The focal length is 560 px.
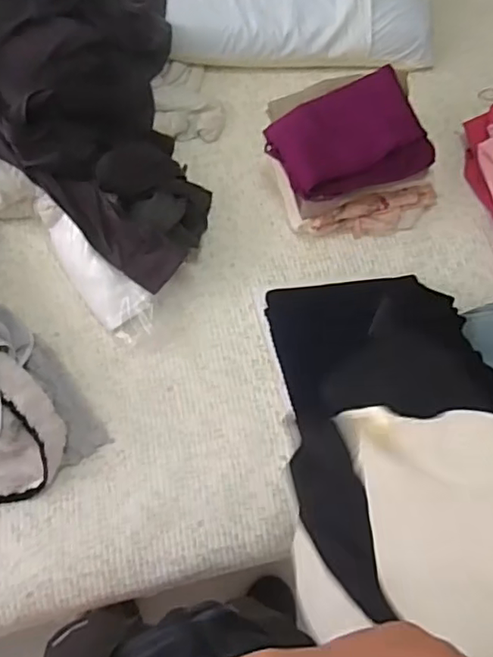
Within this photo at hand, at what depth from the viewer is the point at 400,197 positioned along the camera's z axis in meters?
1.029

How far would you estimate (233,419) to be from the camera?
94.2 cm

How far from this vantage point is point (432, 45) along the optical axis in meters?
1.205

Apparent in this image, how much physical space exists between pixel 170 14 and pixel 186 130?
231 millimetres

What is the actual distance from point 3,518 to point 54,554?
0.315ft

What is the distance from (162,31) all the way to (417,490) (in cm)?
91.5

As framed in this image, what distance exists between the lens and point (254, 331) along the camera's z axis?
3.246 ft

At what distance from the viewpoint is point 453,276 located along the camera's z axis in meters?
1.064

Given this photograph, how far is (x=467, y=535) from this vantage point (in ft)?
1.472

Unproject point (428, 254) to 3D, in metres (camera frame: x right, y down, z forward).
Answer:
(0.333, -0.139, 1.067)

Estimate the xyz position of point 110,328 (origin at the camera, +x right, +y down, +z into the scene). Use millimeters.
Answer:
(-231, 0, 941)

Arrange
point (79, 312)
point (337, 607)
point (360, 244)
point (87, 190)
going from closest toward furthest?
1. point (337, 607)
2. point (87, 190)
3. point (79, 312)
4. point (360, 244)

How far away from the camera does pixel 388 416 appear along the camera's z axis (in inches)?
21.05

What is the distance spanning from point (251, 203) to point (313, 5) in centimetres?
42.6

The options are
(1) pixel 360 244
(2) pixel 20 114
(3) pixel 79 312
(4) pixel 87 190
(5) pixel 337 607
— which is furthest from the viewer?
(1) pixel 360 244

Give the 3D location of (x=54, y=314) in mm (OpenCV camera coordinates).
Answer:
(-341, -25, 977)

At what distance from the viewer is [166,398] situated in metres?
0.940

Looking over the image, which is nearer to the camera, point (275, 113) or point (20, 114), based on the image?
point (20, 114)

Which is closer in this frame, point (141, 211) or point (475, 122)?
point (141, 211)

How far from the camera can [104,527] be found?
87.1cm

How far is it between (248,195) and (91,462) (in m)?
0.555

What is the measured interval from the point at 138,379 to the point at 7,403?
0.216m
